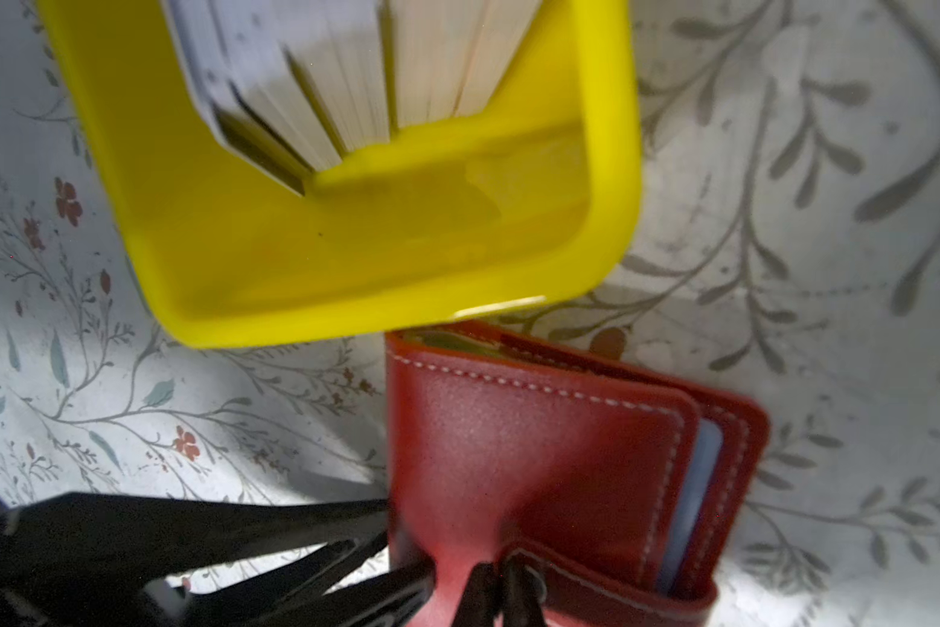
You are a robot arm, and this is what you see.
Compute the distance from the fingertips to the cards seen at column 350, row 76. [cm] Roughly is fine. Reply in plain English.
Looks like 10 cm.
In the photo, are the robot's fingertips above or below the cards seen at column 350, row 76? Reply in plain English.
In the photo, the robot's fingertips are below the cards seen at column 350, row 76.
